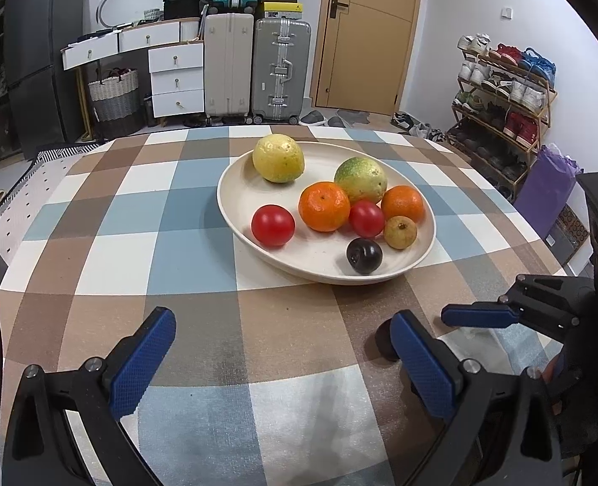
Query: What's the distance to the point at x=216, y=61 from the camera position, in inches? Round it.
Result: 47 inches
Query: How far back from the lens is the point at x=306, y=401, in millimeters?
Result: 124 millimeters
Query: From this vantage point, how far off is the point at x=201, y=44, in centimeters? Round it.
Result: 110 centimeters
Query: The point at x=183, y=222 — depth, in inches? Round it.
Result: 8 inches
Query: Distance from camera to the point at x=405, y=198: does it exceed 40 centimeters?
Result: no
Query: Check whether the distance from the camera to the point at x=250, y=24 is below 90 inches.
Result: yes
